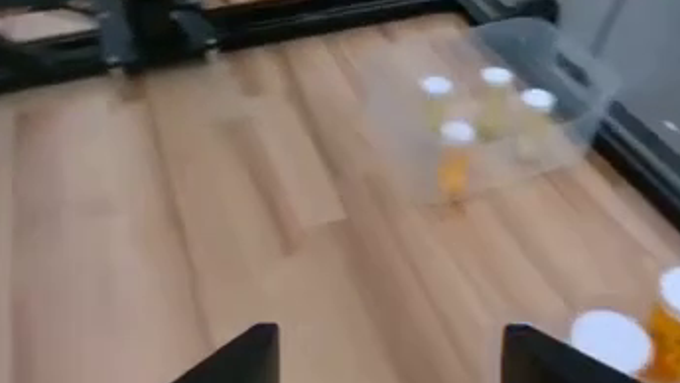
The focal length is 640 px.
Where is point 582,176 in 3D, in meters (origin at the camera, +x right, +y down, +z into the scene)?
(0.222, -0.013, 0.588)

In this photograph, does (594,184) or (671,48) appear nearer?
(594,184)

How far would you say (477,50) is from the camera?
654 millimetres

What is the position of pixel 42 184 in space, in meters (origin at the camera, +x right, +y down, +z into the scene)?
(-0.274, -0.006, 0.589)

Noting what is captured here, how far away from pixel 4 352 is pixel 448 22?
24.30 inches

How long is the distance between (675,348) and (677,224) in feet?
0.544

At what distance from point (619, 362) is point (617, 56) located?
7.992ft

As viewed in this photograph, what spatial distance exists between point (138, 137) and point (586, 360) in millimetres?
604

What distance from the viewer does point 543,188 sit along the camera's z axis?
22.68 inches

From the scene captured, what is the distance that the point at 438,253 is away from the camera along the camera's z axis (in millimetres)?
516

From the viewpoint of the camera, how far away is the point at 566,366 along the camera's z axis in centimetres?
8.6

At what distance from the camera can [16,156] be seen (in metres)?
0.621

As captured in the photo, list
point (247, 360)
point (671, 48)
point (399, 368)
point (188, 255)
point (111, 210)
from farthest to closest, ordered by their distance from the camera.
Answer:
point (671, 48), point (111, 210), point (188, 255), point (399, 368), point (247, 360)

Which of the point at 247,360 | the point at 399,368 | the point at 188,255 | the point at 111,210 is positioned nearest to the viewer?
the point at 247,360

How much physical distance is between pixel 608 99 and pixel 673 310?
0.761 ft

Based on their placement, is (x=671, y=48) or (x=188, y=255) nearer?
(x=188, y=255)

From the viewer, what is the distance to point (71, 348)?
44.9cm

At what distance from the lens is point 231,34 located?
2.498ft

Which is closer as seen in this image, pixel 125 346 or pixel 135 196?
pixel 125 346

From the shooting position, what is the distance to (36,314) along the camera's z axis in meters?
0.473

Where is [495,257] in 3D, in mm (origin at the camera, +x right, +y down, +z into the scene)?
(125, 54, 512)

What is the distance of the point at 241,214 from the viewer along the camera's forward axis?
1.815 ft

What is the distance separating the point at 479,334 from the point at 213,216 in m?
0.245
